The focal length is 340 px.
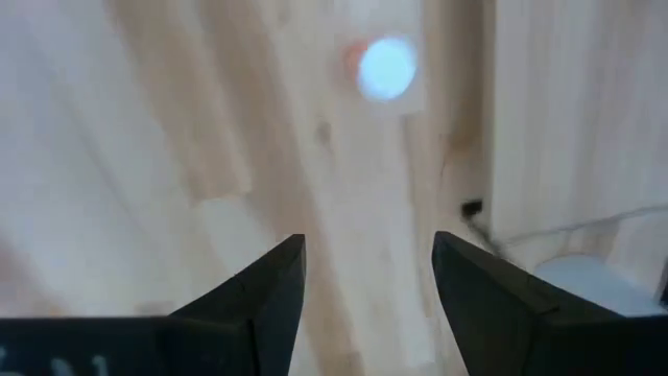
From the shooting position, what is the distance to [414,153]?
24.6cm

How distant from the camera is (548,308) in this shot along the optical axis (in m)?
0.061

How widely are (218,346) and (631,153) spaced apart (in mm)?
259

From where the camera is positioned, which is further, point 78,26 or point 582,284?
point 582,284

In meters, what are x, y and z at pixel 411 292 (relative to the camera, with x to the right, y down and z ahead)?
(0.069, 0.094, 0.311)

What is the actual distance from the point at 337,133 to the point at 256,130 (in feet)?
0.177

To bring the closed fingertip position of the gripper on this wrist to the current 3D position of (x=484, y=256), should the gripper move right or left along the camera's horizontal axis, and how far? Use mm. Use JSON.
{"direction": "right", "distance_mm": 27}

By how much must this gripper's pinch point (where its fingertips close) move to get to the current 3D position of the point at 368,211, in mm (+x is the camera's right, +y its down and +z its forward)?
(15, -1, 156)

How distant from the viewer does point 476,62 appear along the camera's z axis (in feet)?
0.724

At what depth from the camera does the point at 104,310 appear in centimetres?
28.2

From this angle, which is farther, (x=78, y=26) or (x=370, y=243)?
(x=370, y=243)

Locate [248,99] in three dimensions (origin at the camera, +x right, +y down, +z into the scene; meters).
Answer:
(-0.055, -0.056, 0.217)

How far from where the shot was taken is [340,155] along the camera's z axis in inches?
9.48

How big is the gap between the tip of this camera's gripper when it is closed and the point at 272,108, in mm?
141

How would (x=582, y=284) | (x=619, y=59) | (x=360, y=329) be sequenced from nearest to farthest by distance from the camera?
1. (x=619, y=59)
2. (x=582, y=284)
3. (x=360, y=329)

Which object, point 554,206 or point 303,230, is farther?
point 303,230

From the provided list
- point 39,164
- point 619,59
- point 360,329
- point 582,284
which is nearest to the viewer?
point 619,59

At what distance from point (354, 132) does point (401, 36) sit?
6.6 centimetres

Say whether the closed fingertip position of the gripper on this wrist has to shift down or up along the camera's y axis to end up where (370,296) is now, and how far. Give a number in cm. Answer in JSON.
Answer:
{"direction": "down", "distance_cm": 7.7}

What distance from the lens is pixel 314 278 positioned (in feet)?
0.953

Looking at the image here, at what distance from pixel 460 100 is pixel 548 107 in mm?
56

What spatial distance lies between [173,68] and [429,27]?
15.5 centimetres

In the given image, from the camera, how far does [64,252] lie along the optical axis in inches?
9.95

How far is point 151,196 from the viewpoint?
240mm

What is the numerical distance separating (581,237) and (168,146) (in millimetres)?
343

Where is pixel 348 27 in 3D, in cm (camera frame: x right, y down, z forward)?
(0.7, -9.5, 20.3)

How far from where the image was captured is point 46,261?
0.836ft
